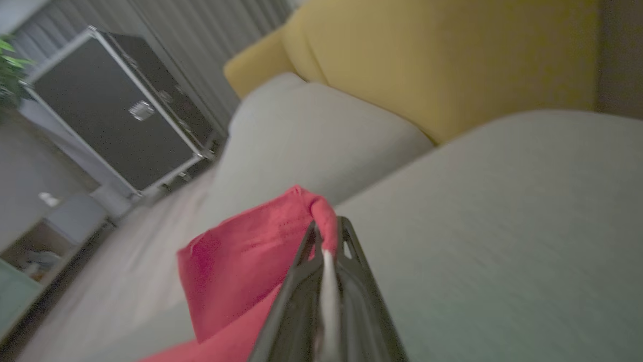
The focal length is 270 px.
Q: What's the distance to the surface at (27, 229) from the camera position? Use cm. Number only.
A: 188.5
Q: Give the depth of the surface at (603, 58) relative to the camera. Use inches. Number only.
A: 18.2
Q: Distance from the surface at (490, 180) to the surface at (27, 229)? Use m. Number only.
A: 2.871
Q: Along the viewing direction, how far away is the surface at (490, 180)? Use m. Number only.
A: 0.263
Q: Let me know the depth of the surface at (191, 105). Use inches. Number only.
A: 117.1
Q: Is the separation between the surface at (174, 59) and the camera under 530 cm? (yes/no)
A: yes
